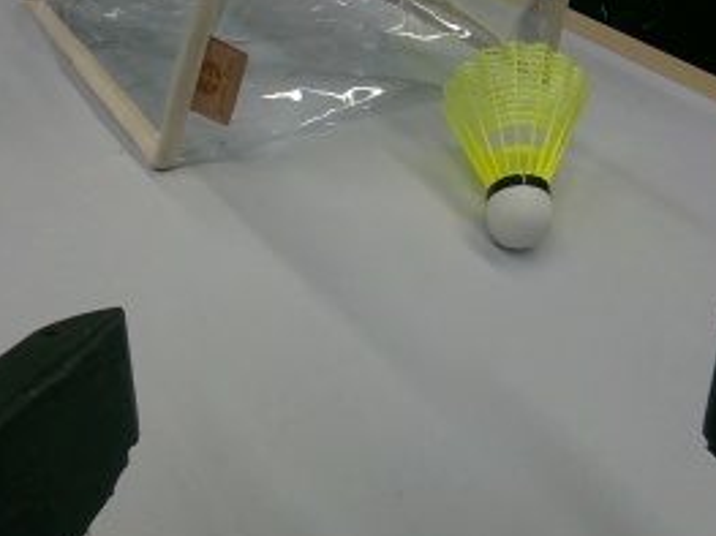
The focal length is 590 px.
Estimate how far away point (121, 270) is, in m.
0.213
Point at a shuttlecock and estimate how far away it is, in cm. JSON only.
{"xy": [518, 123], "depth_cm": 24.2}
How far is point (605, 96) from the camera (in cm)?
35.7
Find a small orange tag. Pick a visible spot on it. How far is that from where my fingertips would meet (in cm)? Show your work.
Where the fingertips would meet: at (416, 327), depth: about 11.2 cm
Small orange tag: at (219, 80), depth: about 24.2 cm
Forward = object depth - fingertip depth = 24.2 - 11.2 = 13.0 cm
Right of the fingertips: about -7.0 cm
Down from the fingertips: about -9.4 cm
Straight-line distance = sqrt(forward^2 + right^2 + down^2) = sqrt(13.0^2 + (-7.0)^2 + (-9.4)^2) = 17.5 cm
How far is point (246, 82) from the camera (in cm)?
31.7
